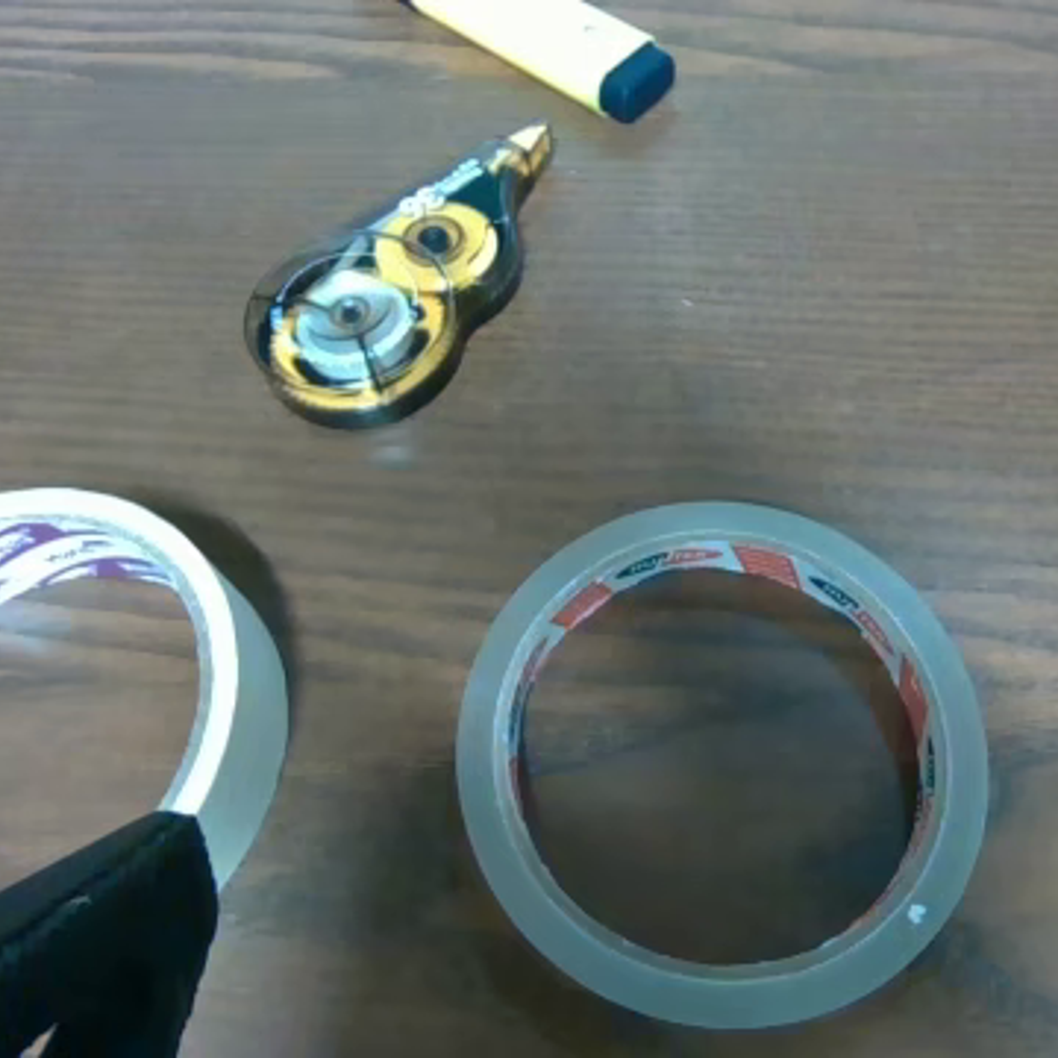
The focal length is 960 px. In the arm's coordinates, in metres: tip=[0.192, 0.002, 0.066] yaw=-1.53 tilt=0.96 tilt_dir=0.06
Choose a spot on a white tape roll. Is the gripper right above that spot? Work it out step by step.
White tape roll: at (19, 542)
Spot straight below the gripper: (645, 938)
Error right in the picture: about -0.124 m
Error up in the picture: about 0.071 m
Picture right, in the arm's axes = (cos(yaw), sin(yaw)) = (cos(-1.53), sin(-1.53)) = (0.041, -0.999)
Picture up, in the arm's axes = (-sin(yaw), cos(yaw)) = (0.999, 0.041)
Move = error right * picture right + error up * picture up = -0.124 * (0.041, -0.999) + 0.071 * (0.999, 0.041) = (0.066, 0.127) m
Target = tip + move = (0.192, 0.002) + (0.066, 0.127) = (0.258, 0.129) m
Distance to move = sqrt(0.066^2 + 0.127^2) = 0.143 m
Lined up (within 0.02 m)? 0.143 >= 0.02, so no
